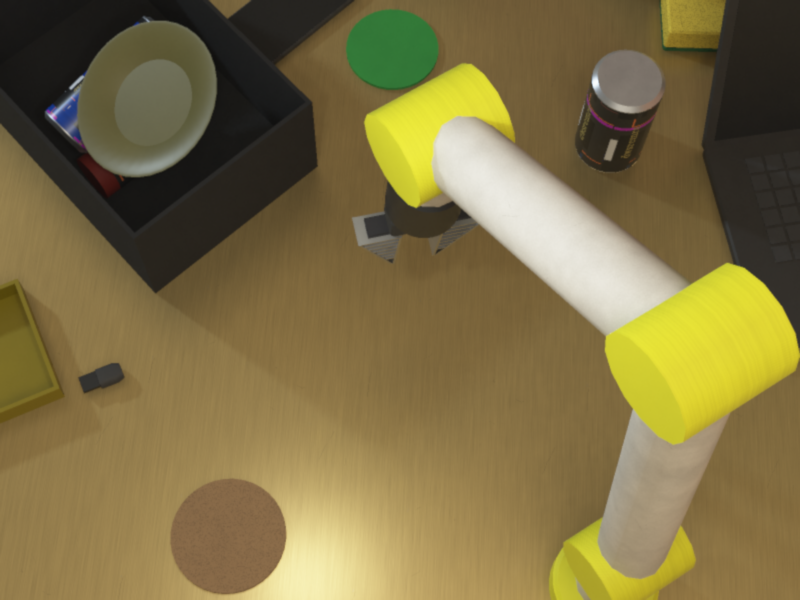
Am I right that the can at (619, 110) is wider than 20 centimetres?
No

